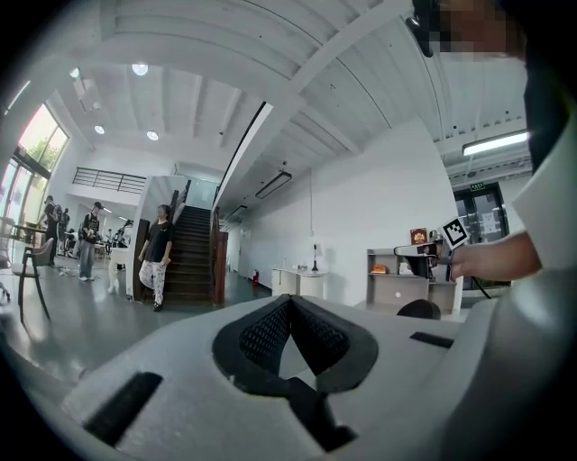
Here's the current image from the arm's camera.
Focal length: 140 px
Is pixel (330, 104) further away from the camera than pixel (389, 311)?
(A) No
(B) Yes
B
How far does the camera sit from pixel (416, 212)?
(A) 2326 mm
(B) 1126 mm
B
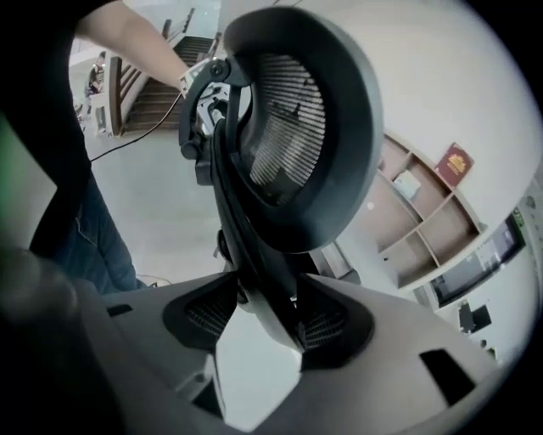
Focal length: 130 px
Is pixel (178, 152) further away from the camera than pixel (376, 194)?
(A) No
(B) Yes
B
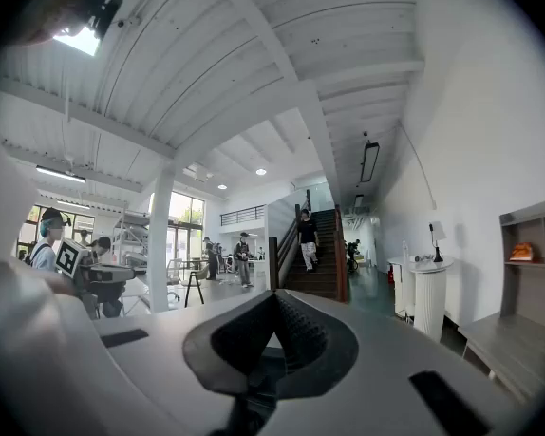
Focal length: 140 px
Is pixel (377, 135) further away from the camera than pixel (299, 105)?
(A) Yes
(B) No
A
